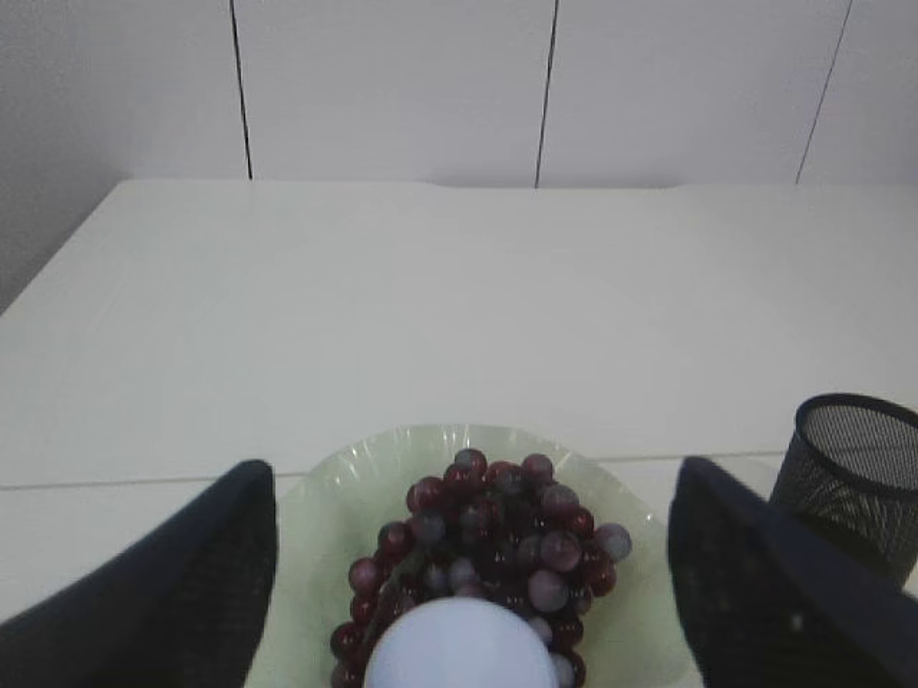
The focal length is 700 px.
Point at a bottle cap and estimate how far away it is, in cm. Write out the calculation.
Location: (464, 647)
Edges: (377, 642), (542, 642)
Apparent size = 542 − 377 = 165 px
Real size ≈ 3.5 cm
Depth = focal length × real size ÷ apparent size = 700 × 3.5 ÷ 165 = 14.8 cm
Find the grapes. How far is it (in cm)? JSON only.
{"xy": [494, 539], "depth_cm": 35.7}
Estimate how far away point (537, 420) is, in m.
0.541
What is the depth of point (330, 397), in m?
0.554
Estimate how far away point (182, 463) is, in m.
0.483
